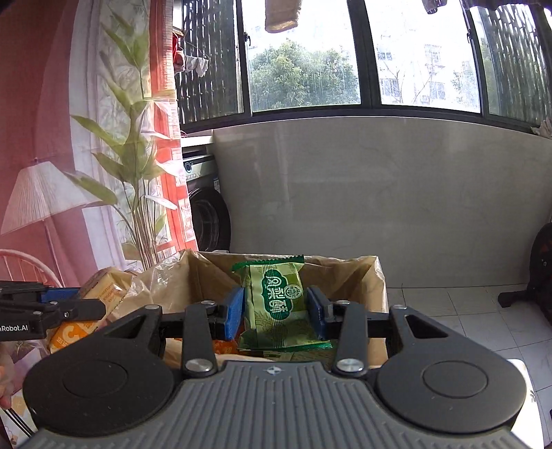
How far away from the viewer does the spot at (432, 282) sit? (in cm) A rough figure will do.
134

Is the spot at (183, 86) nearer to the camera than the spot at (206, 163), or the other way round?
spot at (206, 163)

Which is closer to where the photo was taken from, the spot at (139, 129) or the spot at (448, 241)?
spot at (139, 129)

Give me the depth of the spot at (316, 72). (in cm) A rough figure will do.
129

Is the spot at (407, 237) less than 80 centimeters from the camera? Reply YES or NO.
NO

